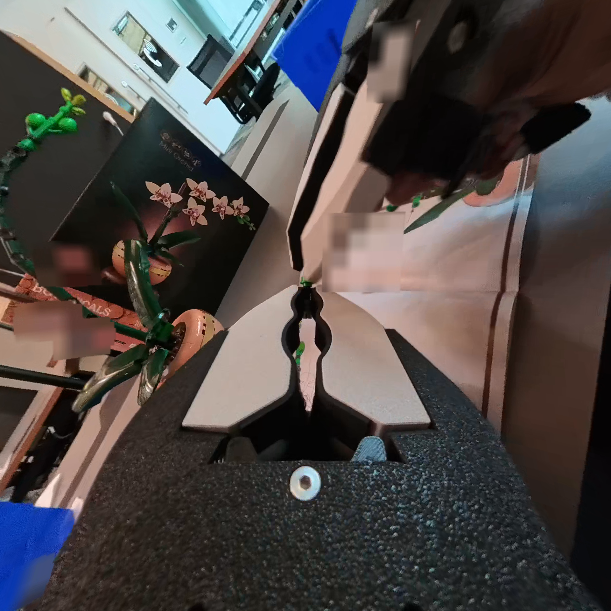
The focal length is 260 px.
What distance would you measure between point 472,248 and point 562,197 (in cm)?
4.8

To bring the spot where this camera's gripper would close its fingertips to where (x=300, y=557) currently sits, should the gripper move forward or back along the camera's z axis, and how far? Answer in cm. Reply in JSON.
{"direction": "back", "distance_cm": 10.3}

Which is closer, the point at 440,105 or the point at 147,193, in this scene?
the point at 440,105

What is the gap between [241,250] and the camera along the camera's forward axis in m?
0.395

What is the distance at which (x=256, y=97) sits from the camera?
246.5 cm

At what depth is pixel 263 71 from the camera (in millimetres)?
2653

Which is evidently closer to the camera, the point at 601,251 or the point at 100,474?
the point at 100,474

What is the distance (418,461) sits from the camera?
56mm

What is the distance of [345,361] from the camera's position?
0.082 m

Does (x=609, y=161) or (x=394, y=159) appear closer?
(x=394, y=159)

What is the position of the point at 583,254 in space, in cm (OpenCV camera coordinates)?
(13.6, -2.5, 12.5)

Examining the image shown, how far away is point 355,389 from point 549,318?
116 millimetres

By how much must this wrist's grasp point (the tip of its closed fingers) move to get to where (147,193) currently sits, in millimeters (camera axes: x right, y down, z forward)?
(-189, -125, 161)

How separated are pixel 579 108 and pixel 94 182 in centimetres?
38.8

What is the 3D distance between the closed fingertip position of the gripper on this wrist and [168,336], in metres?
0.147

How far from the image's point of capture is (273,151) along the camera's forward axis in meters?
0.545

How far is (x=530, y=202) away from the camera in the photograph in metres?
0.152

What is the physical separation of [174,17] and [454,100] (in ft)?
20.766

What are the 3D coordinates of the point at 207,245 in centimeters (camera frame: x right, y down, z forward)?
(-13.8, -8.3, 35.9)

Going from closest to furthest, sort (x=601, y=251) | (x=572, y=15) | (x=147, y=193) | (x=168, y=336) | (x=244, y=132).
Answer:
1. (x=572, y=15)
2. (x=601, y=251)
3. (x=168, y=336)
4. (x=147, y=193)
5. (x=244, y=132)

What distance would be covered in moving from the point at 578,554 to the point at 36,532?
54.9 cm

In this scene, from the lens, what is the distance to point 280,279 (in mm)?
300

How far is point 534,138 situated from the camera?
5.11 inches

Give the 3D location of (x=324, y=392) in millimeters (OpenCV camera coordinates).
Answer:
(5, 24, 72)

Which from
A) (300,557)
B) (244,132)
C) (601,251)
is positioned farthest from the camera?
(244,132)

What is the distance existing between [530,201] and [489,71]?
9.7 cm

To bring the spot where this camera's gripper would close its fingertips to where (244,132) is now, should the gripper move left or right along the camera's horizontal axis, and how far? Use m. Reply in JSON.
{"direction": "left", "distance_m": 1.017}
